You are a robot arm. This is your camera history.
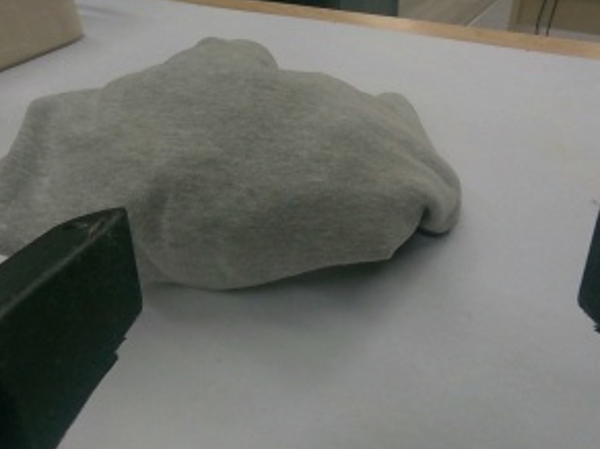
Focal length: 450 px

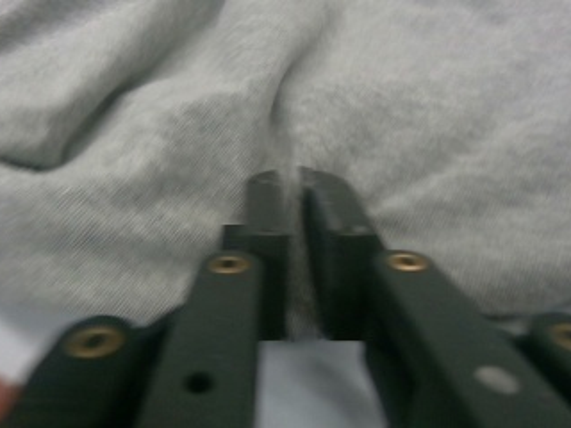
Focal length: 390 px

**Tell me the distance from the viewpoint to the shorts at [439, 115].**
About 4.8 inches from the camera.

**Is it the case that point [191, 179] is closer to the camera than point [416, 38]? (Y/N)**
Y

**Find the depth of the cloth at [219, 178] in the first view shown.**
Its depth is about 6.2 inches.

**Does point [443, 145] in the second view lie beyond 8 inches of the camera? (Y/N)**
N

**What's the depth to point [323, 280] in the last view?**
It's roughly 3.3 inches from the lens.

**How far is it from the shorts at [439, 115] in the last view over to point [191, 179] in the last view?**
3.1 inches

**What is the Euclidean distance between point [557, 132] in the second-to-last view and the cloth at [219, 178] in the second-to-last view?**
Approximately 9.5 inches.

